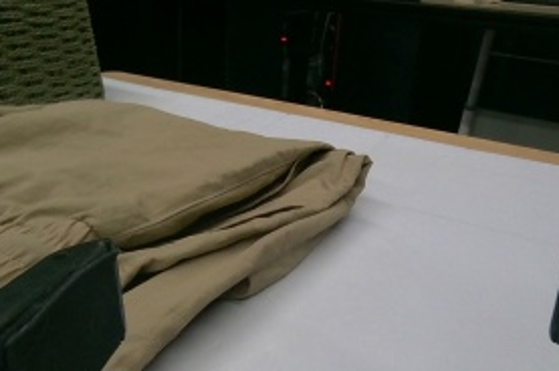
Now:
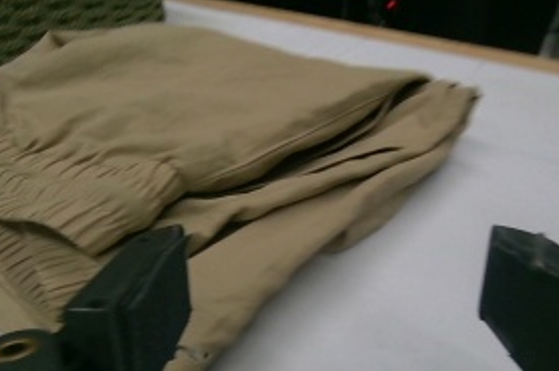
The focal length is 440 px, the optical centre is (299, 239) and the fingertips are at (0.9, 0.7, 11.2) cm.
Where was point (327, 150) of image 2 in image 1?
[239, 210]
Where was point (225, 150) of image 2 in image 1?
[138, 209]
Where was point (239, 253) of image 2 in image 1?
[145, 299]
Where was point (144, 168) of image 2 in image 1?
[60, 226]
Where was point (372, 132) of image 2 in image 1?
[280, 193]
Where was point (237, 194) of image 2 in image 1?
[147, 249]
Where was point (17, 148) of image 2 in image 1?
out of view
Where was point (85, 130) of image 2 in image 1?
[11, 194]
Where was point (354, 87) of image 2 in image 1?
[261, 155]
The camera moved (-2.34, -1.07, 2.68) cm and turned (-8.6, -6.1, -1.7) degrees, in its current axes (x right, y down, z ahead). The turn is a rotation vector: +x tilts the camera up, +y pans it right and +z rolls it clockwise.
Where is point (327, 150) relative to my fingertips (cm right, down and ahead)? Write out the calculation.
In image 1: (239, 210)
Lens distortion: small
With the camera's turn undone = (239, 210) rotated by (8.6, 6.1, 1.7) degrees = (287, 142)
Disparity in x = 287 - 327 = -40 px
Pixels from centre = 287 - 299 = -12 px
Depth = (focal length × move right - pixels from centre × move ahead) / disparity = (440 × (-2.34) - (-12) × 2.68) / (-40) = (-1029.6 - (-32.16)) / (-40) = -997.44 / (-40) = 24.9 cm
Right of the camera = (x - centre x) × depth / focal length = (327 - 299) × 24.9 / 440 = 1.6 cm
Down from the camera = (y - centre y) × depth / focal length = (150 - 239) × 24.9 / 440 = -5.0 cm
From the fingertips = (right, down, depth) - fingertips = (1.6, -5.0, 24.9) - (0.9, 0.7, 11.2) = (0.7, -5.7, 13.7) cm
Would closing now pinch that exact spot? no
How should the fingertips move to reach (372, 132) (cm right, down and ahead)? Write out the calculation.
In image 1: (280, 193)
Lens distortion: small
With the camera's turn undone = (280, 193) rotated by (8.6, 6.1, 1.7) degrees = (330, 125)
Disparity in x = 330 - 372 = -42 px
Pixels from centre = 330 - 299 = 31 px
Depth = (focal length × move right - pixels from centre × move ahead) / disparity = (440 × (-2.34) - 31 × 2.68) / (-42) = (-1029.6 - 83.08) / (-42) = -1112.68 / (-42) = 26.5 cm
Right of the camera = (x - centre x) × depth / focal length = (372 - 299) × 26.5 / 440 = 4.4 cm
Down from the camera = (y - centre y) × depth / focal length = (132 - 239) × 26.5 / 440 = -6.4 cm
From the fingertips = (right, down, depth) - fingertips = (4.4, -6.4, 26.5) - (0.9, 0.7, 11.2) = (3.5, -7.1, 15.3) cm
Would closing now pinch that exact spot? no
